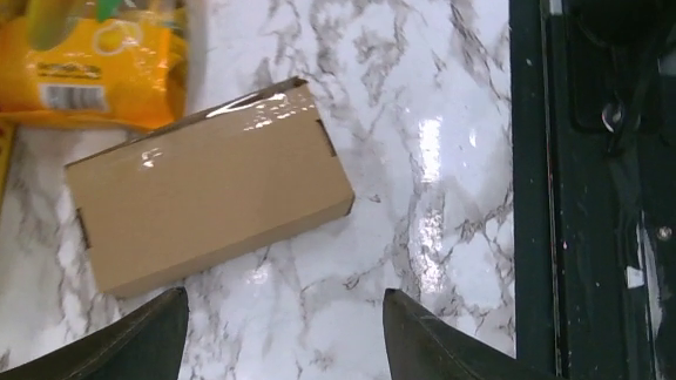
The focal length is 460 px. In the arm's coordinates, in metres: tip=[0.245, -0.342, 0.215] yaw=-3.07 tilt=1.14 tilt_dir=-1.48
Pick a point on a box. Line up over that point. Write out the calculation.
Box: at (244, 175)
Where the gripper would land: (305, 337)
Error right in the image ≈ -0.039 m
Error up in the image ≈ 0.104 m
Image right, in the arm's axes = (cos(yaw), sin(yaw)) = (cos(-3.07), sin(-3.07)) = (-0.997, -0.072)
Image up, in the arm's axes = (-sin(yaw), cos(yaw)) = (0.072, -0.997)
Move = error right × image right + error up × image up = -0.039 × (-0.997, -0.072) + 0.104 × (0.072, -0.997) = (0.046, -0.101) m
Target = tip + move = (0.245, -0.342) + (0.046, -0.101) = (0.291, -0.443) m
Distance to move = √(0.046² + (-0.101)²) = 0.111 m
Lined up already (within 0.02 m)? 0.111 ≥ 0.02, so no
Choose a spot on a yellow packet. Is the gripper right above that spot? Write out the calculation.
Yellow packet: at (87, 52)
Where the gripper would land: (305, 337)
Error right in the image ≈ -0.151 m
Error up in the image ≈ 0.191 m
Image right, in the arm's axes = (cos(yaw), sin(yaw)) = (cos(-3.07), sin(-3.07)) = (-0.997, -0.072)
Image up, in the arm's axes = (-sin(yaw), cos(yaw)) = (0.072, -0.997)
Move = error right × image right + error up × image up = -0.151 × (-0.997, -0.072) + 0.191 × (0.072, -0.997) = (0.164, -0.180) m
Target = tip + move = (0.245, -0.342) + (0.164, -0.180) = (0.409, -0.522) m
Distance to move = √(0.164² + (-0.180)²) = 0.244 m
Lined up (within 0.02 m)? 0.244 ≥ 0.02, so no
